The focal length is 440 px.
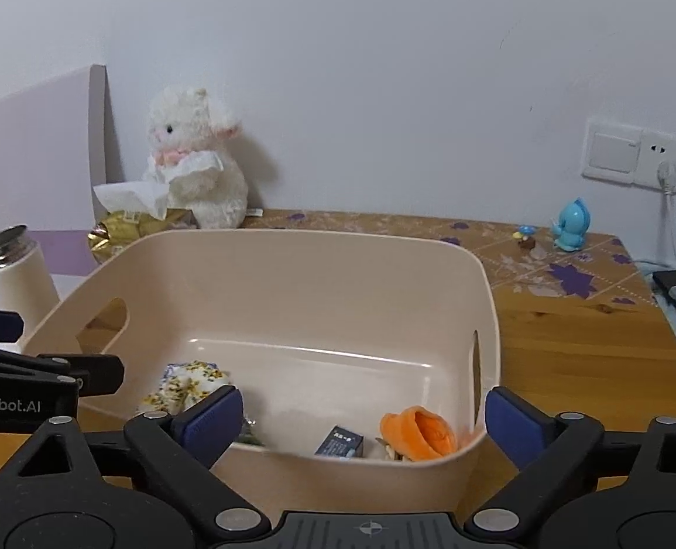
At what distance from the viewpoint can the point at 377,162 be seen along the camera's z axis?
60.1 centimetres

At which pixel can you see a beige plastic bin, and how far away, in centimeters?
[315, 256], 33.7 centimeters

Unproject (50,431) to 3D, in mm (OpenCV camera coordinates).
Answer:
(-63, 33, 76)

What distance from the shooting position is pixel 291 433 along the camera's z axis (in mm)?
305

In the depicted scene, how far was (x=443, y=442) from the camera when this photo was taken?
10.17 inches

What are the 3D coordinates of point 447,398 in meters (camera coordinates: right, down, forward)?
(0.082, 0.094, 0.316)

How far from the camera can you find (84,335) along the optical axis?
421 mm

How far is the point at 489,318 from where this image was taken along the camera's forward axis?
234 millimetres

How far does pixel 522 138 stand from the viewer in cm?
53.2

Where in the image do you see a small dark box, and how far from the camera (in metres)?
(341, 441), 0.266 metres

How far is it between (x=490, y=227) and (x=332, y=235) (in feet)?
1.111

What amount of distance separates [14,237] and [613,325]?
57.5 centimetres

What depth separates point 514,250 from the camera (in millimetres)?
522

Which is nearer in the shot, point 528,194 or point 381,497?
point 381,497

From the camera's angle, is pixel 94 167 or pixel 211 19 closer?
pixel 211 19

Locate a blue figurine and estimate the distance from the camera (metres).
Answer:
(572,226), 0.498 metres

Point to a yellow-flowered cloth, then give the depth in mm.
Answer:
[186, 384], 276 mm

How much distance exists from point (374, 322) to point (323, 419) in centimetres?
8.8

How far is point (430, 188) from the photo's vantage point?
60.3 cm

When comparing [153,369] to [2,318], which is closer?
[2,318]

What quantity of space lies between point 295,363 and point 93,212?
0.501 metres
